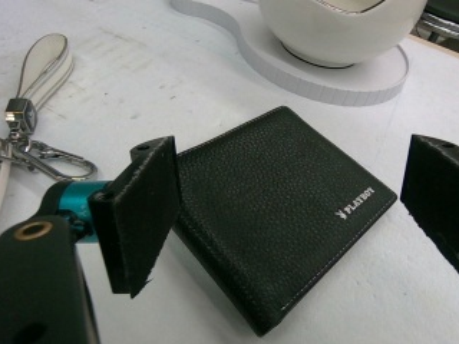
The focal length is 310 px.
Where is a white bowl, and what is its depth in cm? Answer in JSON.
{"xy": [334, 32], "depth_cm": 22.1}
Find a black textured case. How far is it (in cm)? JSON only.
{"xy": [284, 201], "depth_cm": 16.1}
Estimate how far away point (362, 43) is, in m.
0.229
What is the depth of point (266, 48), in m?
0.271
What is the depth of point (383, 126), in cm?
24.7
